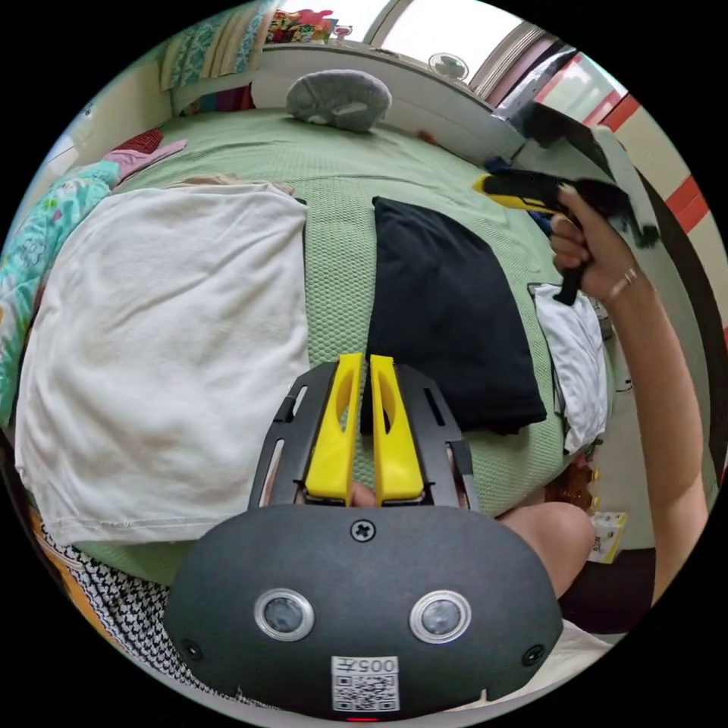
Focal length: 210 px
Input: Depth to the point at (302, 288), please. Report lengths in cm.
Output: The depth is 22.2 cm.
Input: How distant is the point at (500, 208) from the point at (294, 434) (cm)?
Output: Best guess: 125.8 cm.
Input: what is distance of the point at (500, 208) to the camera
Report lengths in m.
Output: Its depth is about 0.752 m.
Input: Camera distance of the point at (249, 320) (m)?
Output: Its depth is about 0.169 m.
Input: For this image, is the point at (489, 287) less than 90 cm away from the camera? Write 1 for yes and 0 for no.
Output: 1
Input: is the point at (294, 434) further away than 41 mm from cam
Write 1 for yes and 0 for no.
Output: 1
